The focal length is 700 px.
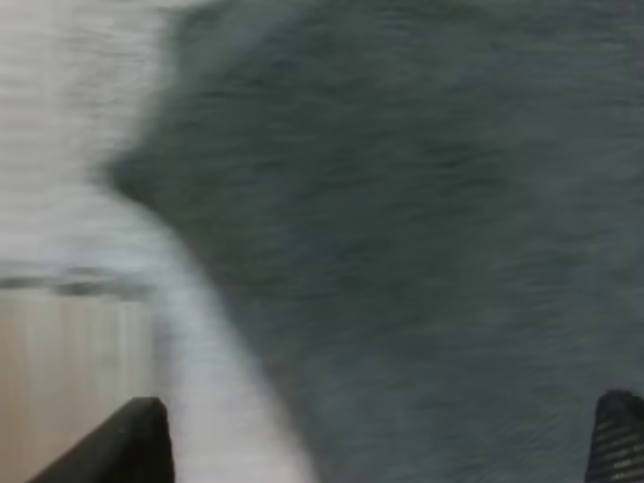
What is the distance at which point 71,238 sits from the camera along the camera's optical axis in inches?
8.44

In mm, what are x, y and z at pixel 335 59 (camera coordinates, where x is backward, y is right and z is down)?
(-206, 4, -53)

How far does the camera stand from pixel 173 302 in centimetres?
22.1

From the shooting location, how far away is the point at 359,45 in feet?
0.675

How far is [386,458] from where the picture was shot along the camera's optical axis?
238mm

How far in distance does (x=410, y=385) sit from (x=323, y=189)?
0.235ft

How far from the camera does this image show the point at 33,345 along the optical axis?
221 mm

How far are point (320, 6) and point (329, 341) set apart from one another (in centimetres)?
10.2

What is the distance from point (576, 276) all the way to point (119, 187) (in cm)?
14.5

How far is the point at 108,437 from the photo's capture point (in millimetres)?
83

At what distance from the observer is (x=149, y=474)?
8.7cm

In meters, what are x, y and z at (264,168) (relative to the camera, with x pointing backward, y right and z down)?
(-0.212, -0.017, -0.022)

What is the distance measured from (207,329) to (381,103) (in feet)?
0.290

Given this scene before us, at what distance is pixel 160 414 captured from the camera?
0.094 metres

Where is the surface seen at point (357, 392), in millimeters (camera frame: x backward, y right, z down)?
(-231, 12, 49)

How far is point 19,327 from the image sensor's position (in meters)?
0.219

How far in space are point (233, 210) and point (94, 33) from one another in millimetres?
62

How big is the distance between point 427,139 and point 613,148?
59 millimetres
